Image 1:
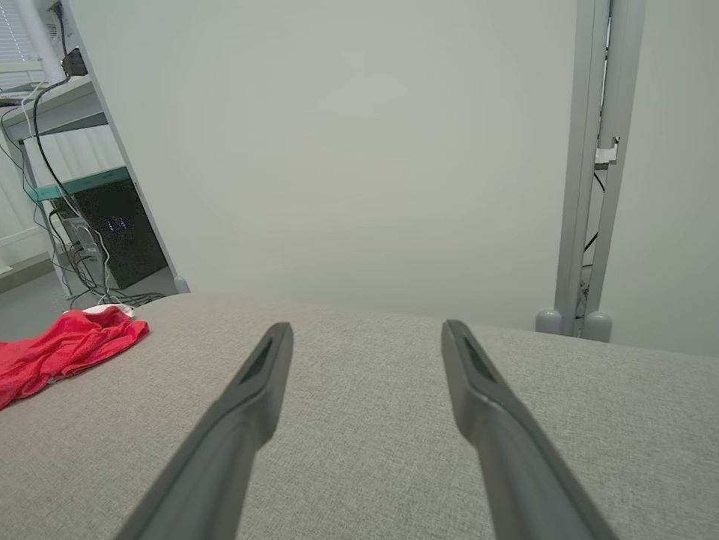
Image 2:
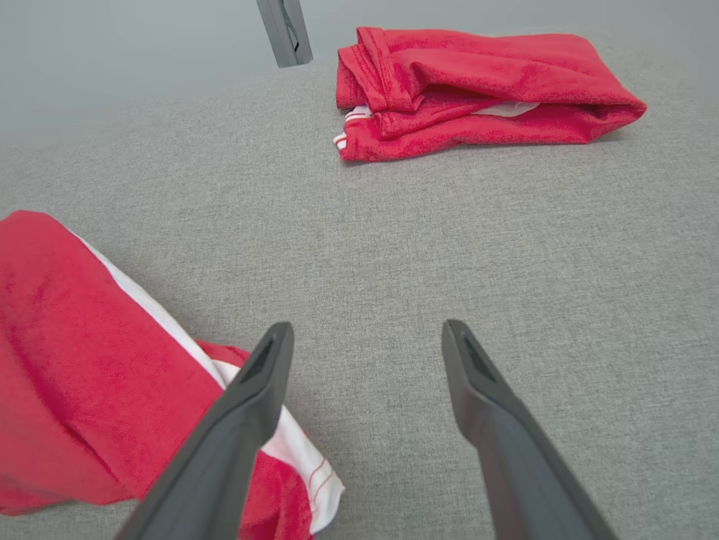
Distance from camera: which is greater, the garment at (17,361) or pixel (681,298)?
pixel (681,298)

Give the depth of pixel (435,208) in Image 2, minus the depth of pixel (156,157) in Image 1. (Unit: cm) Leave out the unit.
-65.8

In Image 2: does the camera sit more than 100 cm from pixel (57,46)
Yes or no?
no

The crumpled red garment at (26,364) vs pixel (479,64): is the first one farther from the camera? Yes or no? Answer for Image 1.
no

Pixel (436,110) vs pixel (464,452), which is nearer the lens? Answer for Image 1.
pixel (464,452)

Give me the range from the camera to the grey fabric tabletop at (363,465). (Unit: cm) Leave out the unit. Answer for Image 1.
22.6

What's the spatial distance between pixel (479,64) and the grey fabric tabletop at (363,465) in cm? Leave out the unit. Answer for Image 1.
51.9

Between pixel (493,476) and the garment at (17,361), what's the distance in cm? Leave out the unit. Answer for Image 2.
19.3

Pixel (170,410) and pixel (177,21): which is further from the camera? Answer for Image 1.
pixel (177,21)

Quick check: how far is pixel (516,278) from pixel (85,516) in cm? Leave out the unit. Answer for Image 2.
26.0

